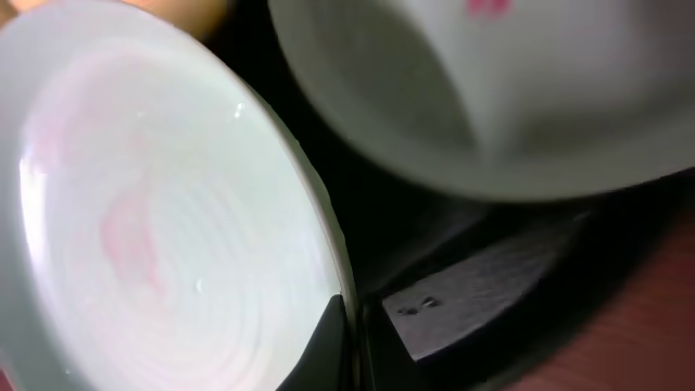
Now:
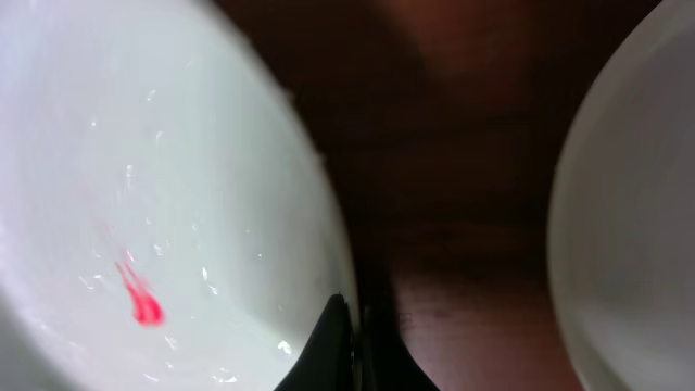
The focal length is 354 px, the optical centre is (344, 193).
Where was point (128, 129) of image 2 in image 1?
out of view
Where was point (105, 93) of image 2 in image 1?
out of view
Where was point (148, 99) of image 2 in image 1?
out of view
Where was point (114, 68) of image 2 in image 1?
out of view
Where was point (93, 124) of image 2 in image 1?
out of view
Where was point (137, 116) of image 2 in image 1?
out of view
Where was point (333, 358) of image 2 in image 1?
on the gripper
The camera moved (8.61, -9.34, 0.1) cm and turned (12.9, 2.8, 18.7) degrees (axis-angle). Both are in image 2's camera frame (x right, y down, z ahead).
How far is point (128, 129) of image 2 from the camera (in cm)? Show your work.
In image 1: out of view, so can't triangulate
Depth by eye ≈ 14.5 cm
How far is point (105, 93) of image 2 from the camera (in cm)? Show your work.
In image 1: out of view, so can't triangulate
Depth by eye ≈ 14.2 cm
